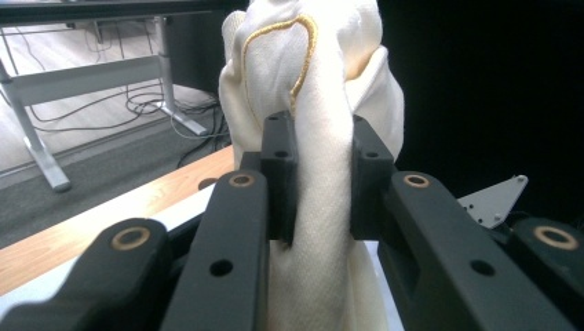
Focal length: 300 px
Measured point to point, the cloth located at (313,138) and point (394,217) are 3.4 centimeters apart.
Measured point to point, point (234,93) and point (303,210) are 7.9 centimeters apart.
Measured point to point, point (455,235) and point (373,164) are 2.9 centimeters apart.
